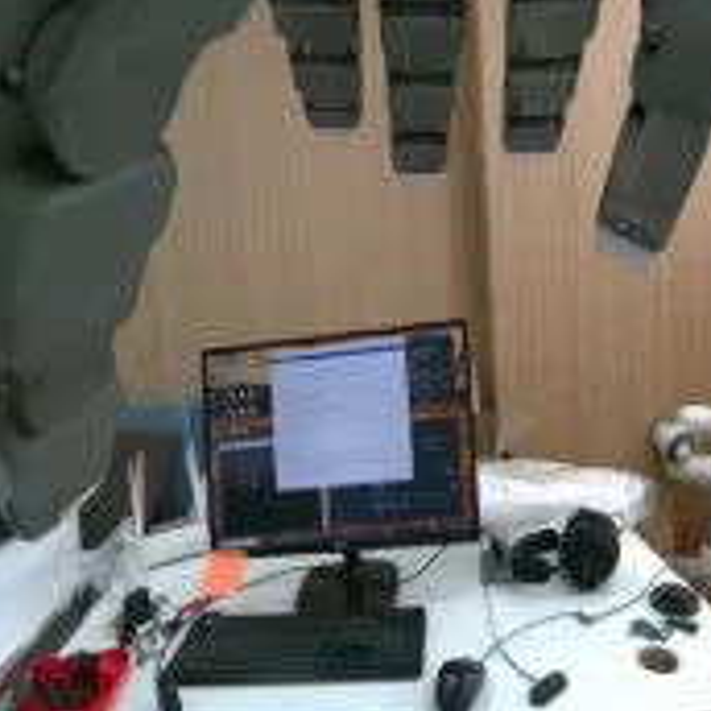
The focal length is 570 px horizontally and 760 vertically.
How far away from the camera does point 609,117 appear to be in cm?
254.6

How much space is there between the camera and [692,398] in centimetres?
264.7

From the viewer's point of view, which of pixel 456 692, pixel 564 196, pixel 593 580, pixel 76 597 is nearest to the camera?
pixel 456 692

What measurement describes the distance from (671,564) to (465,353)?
2058 mm

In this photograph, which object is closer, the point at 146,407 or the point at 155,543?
the point at 155,543

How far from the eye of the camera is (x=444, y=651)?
0.94 metres

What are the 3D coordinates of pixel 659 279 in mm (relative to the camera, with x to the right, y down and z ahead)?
(1438, -273, 2594)

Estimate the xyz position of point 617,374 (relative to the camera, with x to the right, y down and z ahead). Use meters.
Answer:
(1.241, 0.067, 2.608)

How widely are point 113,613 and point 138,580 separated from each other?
0.230ft

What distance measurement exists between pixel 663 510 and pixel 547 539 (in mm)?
1854

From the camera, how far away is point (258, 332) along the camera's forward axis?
279.2cm

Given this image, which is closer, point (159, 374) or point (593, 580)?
point (593, 580)

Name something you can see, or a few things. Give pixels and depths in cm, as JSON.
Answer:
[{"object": "white desk", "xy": [597, 684], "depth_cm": 81.8}]

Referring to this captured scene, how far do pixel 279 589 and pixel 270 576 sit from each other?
0.206ft

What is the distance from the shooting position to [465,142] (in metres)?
2.74

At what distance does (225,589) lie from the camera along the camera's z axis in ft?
3.66

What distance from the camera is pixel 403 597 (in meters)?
1.11

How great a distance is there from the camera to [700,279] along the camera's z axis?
261.5 cm
